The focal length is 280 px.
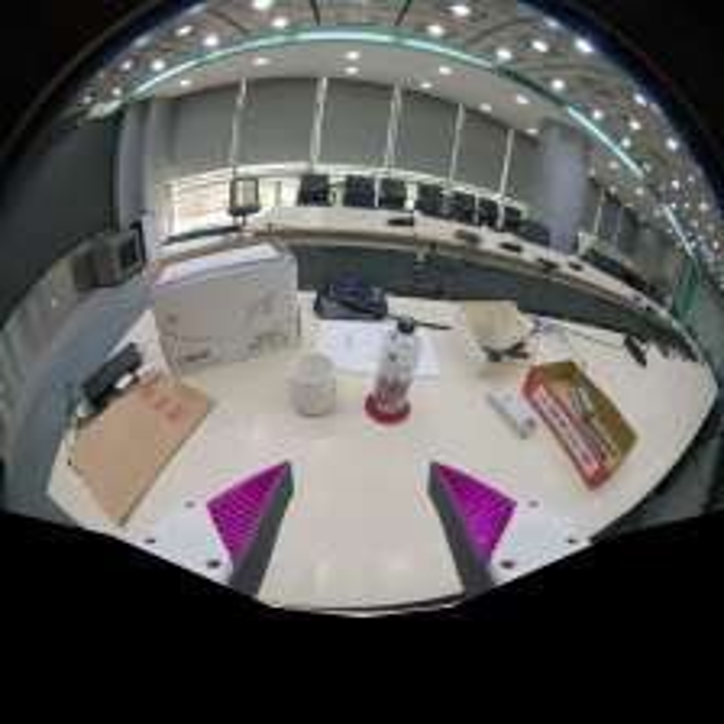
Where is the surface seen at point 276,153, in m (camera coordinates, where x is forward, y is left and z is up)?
(3.660, 1.491, 3.529)

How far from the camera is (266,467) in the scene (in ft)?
1.379

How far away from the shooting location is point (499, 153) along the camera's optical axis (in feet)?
14.029

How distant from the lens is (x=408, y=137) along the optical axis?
3944mm

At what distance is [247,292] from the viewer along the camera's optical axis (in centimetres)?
51.4

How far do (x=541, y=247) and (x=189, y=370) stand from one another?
3.378m

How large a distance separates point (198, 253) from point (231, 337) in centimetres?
28.2

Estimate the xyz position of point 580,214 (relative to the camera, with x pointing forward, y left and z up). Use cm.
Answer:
(303.2, -353.1, 237.5)

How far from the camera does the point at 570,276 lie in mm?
1890

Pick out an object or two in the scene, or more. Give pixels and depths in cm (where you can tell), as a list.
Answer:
- clear water bottle (395, 370)
- brown cardboard sheet (137, 444): 38.5 cm
- white cup (315, 386): 47.0 cm
- pale table (357, 518): 37.2 cm
- white box-like appliance (224, 308): 50.8 cm
- orange box (580, 421)

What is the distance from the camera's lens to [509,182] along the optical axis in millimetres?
4757

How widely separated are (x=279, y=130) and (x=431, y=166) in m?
2.928

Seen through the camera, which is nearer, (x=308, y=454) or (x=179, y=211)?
(x=308, y=454)

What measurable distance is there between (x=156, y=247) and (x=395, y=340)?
4.469 metres

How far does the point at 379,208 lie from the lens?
4227 mm

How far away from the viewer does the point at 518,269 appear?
6.105 feet

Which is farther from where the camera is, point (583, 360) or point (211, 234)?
point (211, 234)

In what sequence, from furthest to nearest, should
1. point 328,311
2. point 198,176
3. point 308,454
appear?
1. point 198,176
2. point 328,311
3. point 308,454
